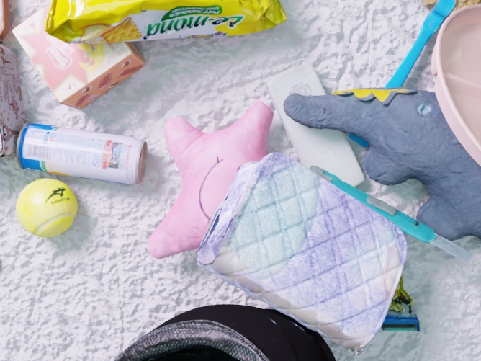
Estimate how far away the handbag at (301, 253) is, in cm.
66.0
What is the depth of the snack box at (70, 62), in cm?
71.5
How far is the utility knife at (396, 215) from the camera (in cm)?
69.8
